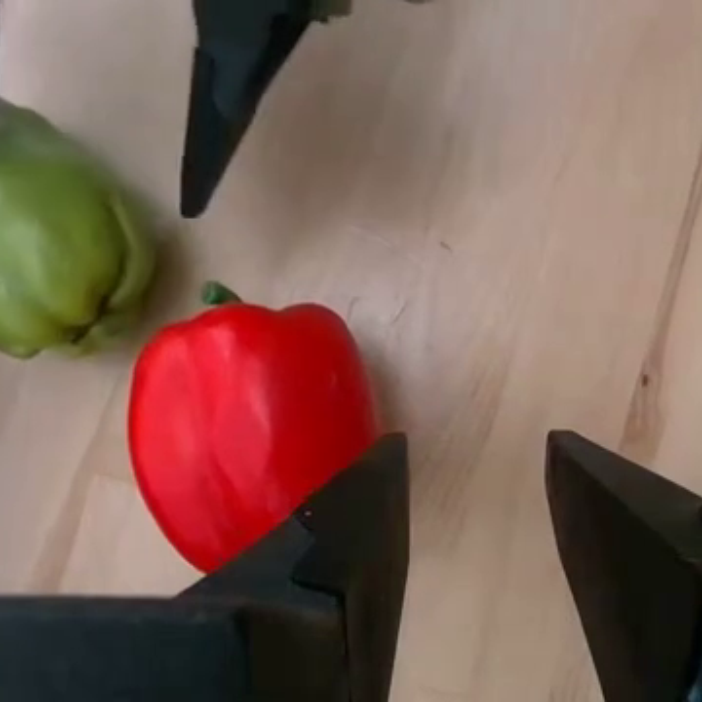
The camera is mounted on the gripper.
The red pepper at (250, 412) is positioned to the gripper's left.
Depth-wise, along the approach, the red pepper at (250, 412) lies in front of the fingers by 2.3 in.
